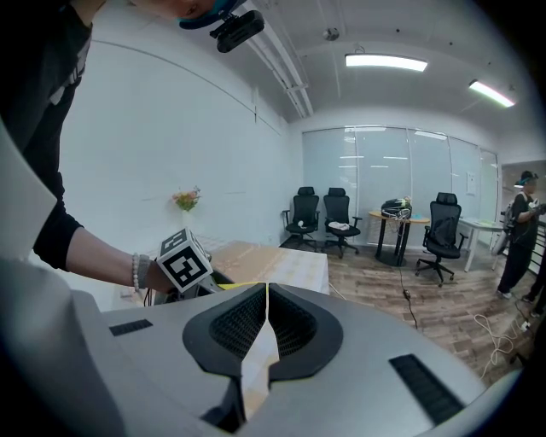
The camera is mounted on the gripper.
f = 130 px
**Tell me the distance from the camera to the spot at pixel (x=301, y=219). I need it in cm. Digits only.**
246

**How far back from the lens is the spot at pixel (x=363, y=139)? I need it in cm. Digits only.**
188

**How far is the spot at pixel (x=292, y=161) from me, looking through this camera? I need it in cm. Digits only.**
251

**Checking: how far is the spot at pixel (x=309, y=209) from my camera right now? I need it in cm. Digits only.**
240

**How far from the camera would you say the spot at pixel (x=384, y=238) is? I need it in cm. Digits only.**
199

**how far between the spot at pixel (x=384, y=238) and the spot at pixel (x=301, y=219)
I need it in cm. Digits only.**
168

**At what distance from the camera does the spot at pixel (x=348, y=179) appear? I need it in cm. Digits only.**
217

